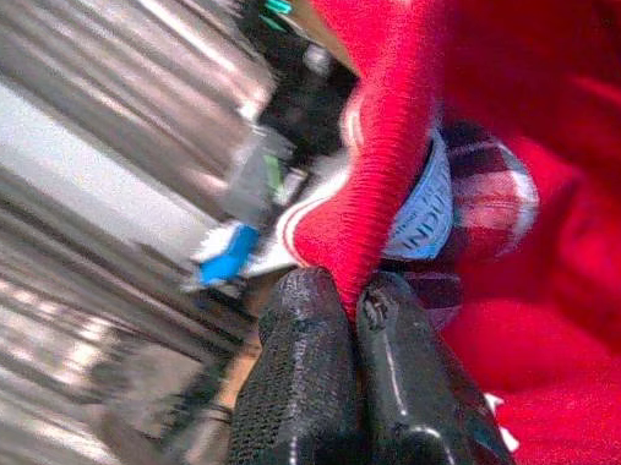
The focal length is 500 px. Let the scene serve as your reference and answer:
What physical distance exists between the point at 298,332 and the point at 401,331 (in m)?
0.014

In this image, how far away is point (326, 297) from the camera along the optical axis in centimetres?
7.7

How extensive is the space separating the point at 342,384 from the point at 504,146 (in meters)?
0.094

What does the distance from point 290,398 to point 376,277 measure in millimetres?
30

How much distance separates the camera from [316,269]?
3.34 inches

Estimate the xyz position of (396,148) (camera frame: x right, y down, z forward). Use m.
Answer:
(0.013, -0.013, 0.078)

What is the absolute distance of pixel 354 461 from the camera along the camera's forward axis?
59 millimetres

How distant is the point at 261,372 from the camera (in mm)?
66

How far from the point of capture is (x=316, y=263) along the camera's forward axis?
0.314ft

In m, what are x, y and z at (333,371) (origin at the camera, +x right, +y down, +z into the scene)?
(0.003, 0.018, 0.064)

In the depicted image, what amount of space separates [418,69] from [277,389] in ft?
0.171

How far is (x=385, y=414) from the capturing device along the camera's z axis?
0.198 feet

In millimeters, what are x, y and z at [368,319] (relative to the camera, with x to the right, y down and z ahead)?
(9, 13, 74)

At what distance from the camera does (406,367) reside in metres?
0.064

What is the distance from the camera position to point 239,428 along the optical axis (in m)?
0.061

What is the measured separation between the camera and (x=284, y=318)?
0.240 feet
